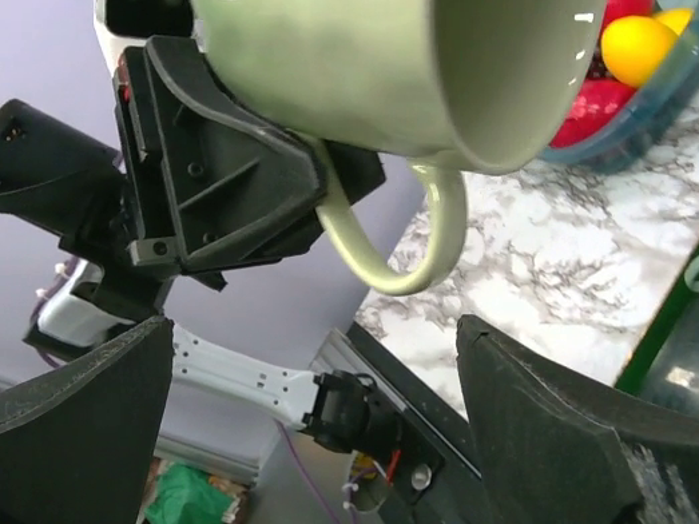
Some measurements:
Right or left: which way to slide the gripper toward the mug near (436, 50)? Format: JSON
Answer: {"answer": "right"}
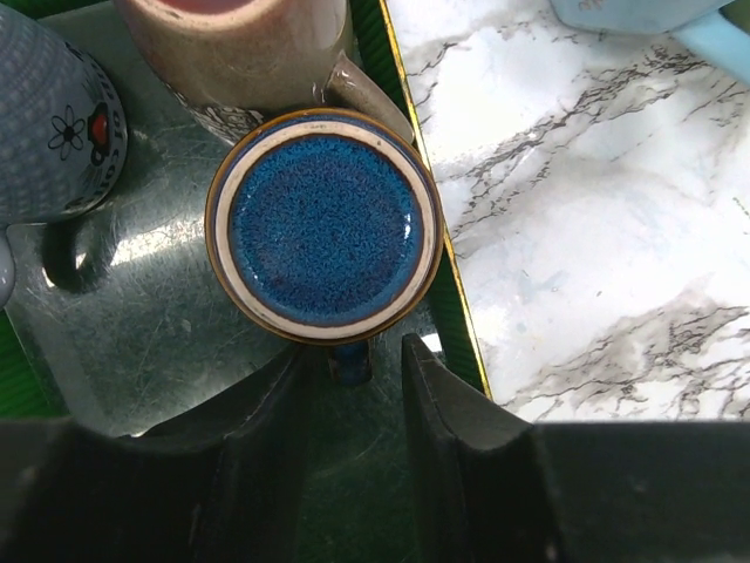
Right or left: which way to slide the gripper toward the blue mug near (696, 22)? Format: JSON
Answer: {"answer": "right"}
